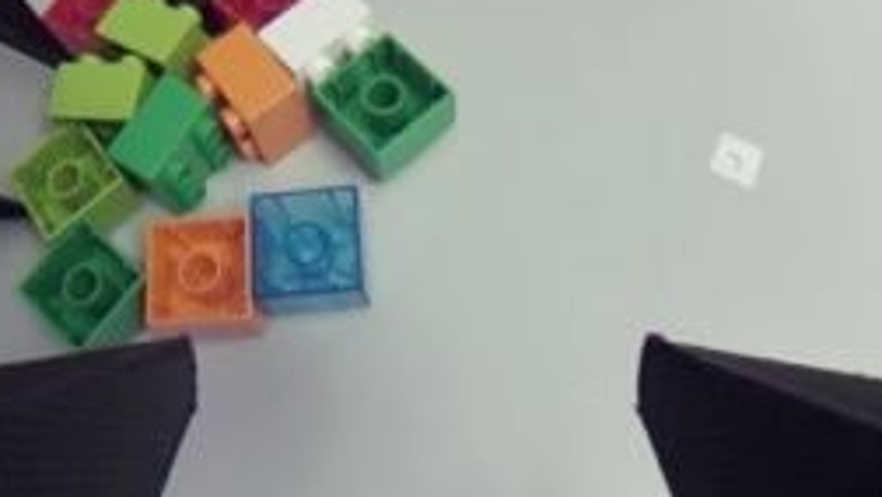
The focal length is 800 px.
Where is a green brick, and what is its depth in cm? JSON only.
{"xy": [82, 285], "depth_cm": 22.8}
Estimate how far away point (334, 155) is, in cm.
25.7
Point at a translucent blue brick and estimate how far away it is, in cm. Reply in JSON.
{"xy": [306, 229], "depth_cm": 22.6}
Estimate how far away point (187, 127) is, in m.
0.229
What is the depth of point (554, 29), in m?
0.274
